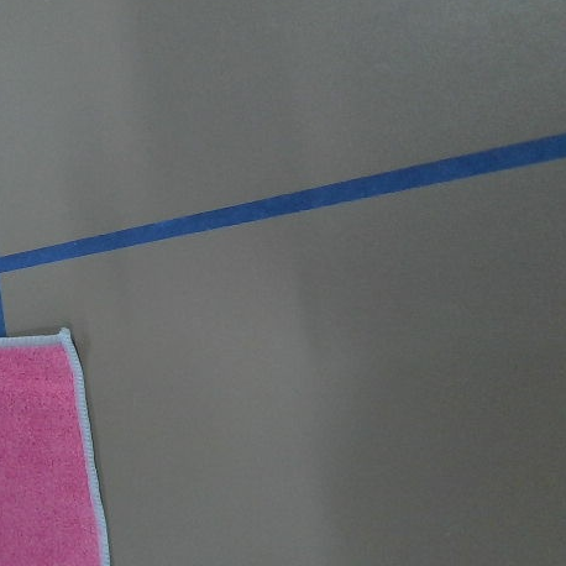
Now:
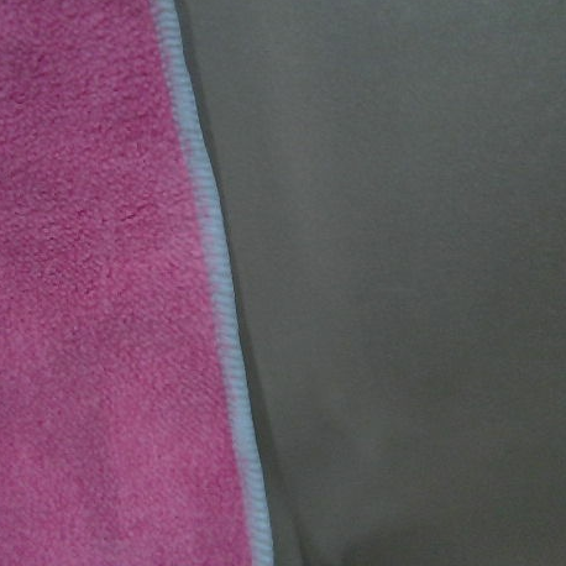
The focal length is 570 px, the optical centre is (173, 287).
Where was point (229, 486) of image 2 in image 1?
out of view
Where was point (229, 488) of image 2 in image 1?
out of view
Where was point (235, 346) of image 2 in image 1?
out of view
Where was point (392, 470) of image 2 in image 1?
out of view
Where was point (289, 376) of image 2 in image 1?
out of view
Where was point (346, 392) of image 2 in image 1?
out of view
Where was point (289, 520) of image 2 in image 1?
out of view
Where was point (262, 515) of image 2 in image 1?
out of view
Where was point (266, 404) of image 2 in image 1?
out of view
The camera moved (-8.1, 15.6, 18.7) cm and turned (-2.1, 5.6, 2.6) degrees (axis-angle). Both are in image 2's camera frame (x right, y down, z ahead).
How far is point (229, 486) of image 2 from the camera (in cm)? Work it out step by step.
Same point in image 1: out of view, so can't triangulate
Depth by eye ≈ 15.6 cm
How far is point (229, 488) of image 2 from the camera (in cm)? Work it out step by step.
Same point in image 1: out of view, so can't triangulate
Depth by eye ≈ 15.6 cm
